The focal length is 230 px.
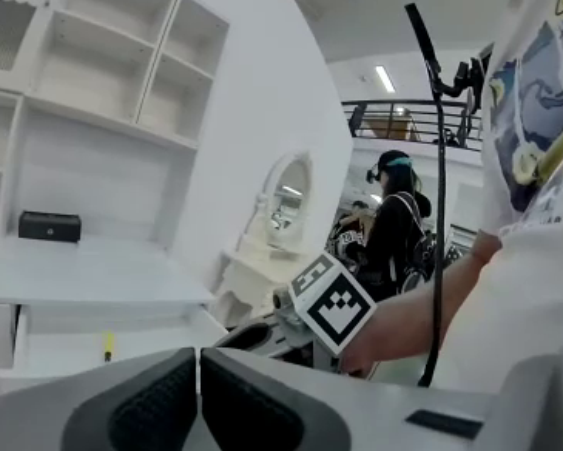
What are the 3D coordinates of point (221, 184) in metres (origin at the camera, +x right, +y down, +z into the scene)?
(-0.343, -0.245, 1.328)

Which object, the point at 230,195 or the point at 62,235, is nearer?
the point at 62,235

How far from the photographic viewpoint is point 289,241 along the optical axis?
1.950 m

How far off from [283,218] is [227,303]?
0.787m

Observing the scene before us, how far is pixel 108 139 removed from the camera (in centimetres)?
78.6

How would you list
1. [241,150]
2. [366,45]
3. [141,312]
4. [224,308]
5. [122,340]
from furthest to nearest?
[366,45]
[224,308]
[241,150]
[141,312]
[122,340]

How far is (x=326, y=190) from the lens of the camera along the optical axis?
92.26 inches

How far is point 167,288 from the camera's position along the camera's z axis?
0.654m

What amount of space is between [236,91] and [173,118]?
0.435 m

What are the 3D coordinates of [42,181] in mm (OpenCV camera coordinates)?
(-927, -199, 599)

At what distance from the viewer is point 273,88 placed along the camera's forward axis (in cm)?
147.5

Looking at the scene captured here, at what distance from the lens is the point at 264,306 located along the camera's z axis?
128.1 cm

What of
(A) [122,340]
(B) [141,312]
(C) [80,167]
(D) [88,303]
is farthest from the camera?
(C) [80,167]

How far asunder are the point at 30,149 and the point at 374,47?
5.323 m

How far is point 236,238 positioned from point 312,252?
107.0 cm

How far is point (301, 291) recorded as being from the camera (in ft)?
0.799

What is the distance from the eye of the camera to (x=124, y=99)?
0.784 meters

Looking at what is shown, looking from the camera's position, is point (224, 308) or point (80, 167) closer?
point (80, 167)

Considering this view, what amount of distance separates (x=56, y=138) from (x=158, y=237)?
25.84 inches

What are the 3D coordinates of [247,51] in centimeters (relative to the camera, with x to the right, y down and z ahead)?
(-13.7, -104.3, 122.9)

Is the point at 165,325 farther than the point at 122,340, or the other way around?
the point at 165,325

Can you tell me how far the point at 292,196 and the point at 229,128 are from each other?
0.823m

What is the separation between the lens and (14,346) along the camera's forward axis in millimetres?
261
